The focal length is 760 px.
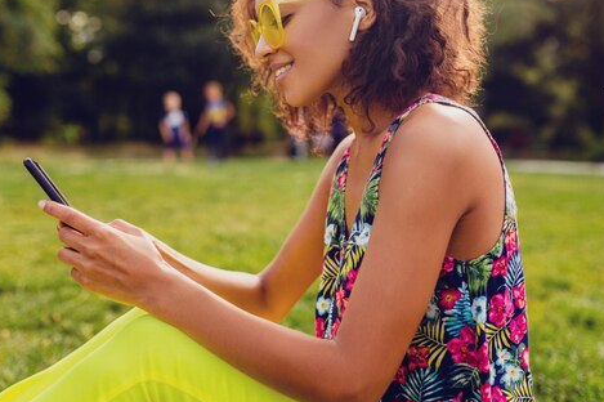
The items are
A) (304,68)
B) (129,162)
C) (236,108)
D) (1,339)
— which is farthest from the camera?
(236,108)

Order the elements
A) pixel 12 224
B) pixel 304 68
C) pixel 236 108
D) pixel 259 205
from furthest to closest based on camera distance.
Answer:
pixel 236 108 > pixel 259 205 > pixel 12 224 > pixel 304 68

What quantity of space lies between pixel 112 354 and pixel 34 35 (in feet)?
78.2

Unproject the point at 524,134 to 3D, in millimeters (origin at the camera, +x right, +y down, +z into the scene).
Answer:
(9573, -2854, 32759)

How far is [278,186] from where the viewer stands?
1037cm

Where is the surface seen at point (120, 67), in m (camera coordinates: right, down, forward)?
(-7.20, -5.28, 29.91)

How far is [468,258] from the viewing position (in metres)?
1.48

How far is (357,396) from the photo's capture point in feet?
4.45

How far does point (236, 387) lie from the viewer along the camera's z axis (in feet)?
4.59

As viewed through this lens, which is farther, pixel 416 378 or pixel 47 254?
pixel 47 254

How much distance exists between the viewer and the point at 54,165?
14.1 m

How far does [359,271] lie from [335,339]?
0.42ft

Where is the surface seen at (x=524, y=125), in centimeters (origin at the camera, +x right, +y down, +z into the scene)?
(973, -329, 3328)

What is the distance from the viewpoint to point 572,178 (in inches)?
596

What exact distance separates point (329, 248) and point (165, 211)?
607cm

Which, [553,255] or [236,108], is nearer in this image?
[553,255]

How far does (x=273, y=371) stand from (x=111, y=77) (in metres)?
30.5

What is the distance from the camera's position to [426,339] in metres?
1.51

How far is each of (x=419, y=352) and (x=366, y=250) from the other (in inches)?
10.2

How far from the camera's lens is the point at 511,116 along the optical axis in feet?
110

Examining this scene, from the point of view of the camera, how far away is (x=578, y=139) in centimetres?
3082

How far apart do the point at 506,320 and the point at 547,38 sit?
34.4 meters

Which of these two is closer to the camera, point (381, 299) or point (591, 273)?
point (381, 299)
